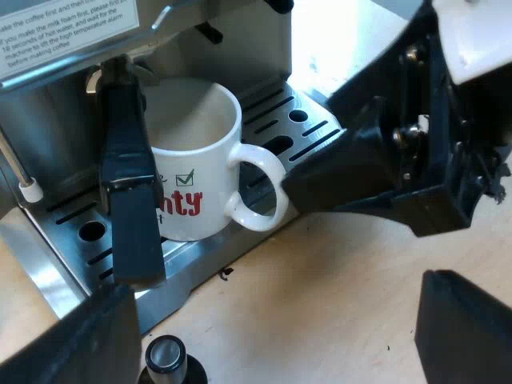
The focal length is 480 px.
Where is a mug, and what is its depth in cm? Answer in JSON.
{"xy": [192, 152], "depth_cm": 30.1}
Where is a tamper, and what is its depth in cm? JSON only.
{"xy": [166, 355], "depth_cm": 29.8}
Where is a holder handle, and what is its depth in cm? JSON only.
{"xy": [128, 192], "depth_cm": 21.7}
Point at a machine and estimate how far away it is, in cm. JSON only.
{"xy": [240, 44], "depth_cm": 44.0}
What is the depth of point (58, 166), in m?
0.376
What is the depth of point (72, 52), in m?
0.210
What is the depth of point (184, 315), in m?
0.391
